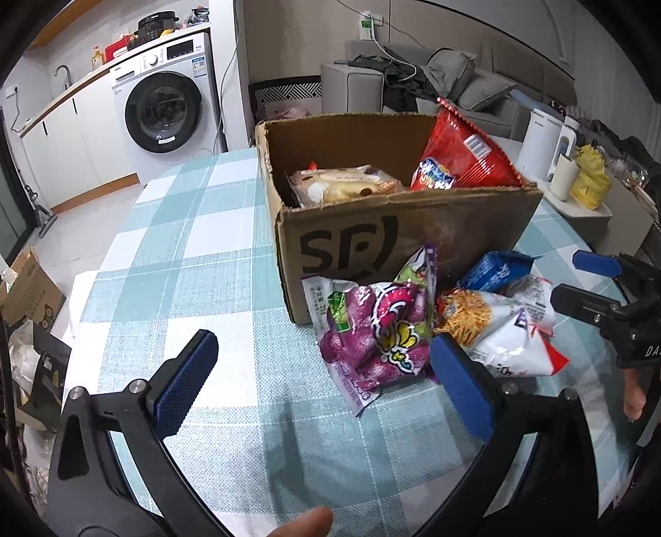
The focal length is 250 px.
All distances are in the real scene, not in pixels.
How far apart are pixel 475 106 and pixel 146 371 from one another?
2.192 metres

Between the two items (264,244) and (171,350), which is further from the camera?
(264,244)

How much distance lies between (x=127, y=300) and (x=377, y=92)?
1435 millimetres

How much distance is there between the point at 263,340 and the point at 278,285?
65 mm

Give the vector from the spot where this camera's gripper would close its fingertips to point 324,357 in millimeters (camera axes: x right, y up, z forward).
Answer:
(1, -36, 46)

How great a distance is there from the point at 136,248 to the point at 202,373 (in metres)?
0.323

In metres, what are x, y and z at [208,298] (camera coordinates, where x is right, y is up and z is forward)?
(-0.123, -0.041, 0.251)

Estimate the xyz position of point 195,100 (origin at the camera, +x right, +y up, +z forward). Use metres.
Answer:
(-0.828, 1.032, 1.248)

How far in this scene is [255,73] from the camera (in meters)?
1.646

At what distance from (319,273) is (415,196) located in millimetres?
83

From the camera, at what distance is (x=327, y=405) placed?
7.00 inches

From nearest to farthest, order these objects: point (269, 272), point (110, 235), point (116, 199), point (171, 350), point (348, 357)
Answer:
point (348, 357) → point (171, 350) → point (269, 272) → point (110, 235) → point (116, 199)

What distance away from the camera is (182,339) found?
215mm

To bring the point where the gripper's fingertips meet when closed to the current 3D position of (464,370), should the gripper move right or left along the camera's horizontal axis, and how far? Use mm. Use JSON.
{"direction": "right", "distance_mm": 53}

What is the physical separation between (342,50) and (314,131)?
205.0 centimetres

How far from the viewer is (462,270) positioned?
22.0 centimetres

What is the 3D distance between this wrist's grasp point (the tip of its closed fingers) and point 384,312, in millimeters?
49

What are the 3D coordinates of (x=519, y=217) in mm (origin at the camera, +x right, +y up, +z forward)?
(185, 40, 186)

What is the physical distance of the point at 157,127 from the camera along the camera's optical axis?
4.406 feet

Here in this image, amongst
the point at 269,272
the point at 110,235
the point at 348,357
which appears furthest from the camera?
the point at 110,235

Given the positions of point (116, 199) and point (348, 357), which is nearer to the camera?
point (348, 357)

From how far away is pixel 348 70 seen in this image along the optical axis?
3.836 feet

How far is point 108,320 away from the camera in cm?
22.1

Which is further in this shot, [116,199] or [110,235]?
[116,199]

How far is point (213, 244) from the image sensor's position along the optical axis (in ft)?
1.016

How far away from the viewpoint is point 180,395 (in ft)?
0.240

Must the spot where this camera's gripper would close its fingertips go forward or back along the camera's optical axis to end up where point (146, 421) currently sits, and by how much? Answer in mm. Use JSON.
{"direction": "back", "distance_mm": 81}
